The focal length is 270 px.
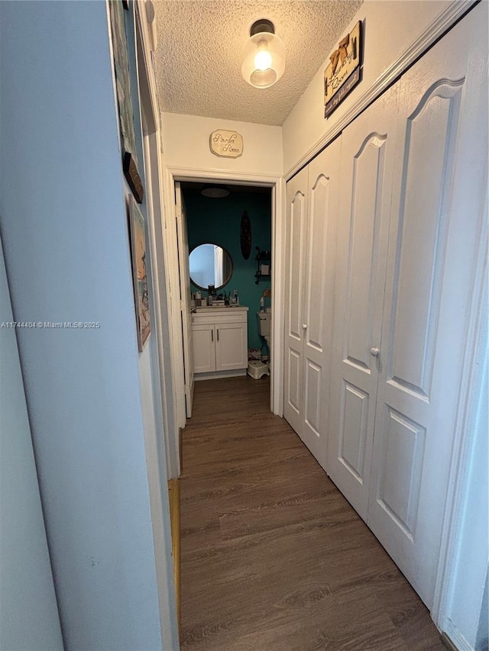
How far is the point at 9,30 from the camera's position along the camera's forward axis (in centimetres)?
39

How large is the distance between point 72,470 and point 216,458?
1651mm

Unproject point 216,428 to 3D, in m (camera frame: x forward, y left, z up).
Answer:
(2.39, 0.24, -0.90)

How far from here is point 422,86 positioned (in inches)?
39.0

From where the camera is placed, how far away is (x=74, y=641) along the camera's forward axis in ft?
1.88

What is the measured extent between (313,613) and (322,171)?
220 centimetres

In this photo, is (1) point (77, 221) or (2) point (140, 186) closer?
(1) point (77, 221)

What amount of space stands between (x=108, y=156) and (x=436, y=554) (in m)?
1.59

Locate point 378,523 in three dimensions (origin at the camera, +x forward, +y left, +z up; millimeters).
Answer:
(1348, -662, -981)

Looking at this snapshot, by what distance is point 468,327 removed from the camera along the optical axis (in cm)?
86

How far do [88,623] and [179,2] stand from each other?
217 centimetres

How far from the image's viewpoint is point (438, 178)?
0.96 metres

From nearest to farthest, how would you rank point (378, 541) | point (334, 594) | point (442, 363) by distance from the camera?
point (442, 363)
point (334, 594)
point (378, 541)

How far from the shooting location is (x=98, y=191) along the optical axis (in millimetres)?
440

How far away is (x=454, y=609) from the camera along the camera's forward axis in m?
0.97

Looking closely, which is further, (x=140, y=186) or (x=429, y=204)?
(x=429, y=204)

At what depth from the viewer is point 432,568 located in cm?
105

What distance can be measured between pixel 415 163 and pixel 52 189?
3.96 ft

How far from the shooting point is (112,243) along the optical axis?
1.50 ft

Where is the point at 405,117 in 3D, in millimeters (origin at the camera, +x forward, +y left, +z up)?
(1071, -632, 819)

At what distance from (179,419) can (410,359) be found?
185cm

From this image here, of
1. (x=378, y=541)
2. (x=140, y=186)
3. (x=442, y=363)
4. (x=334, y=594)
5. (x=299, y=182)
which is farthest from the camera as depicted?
(x=299, y=182)

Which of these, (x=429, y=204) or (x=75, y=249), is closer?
(x=75, y=249)
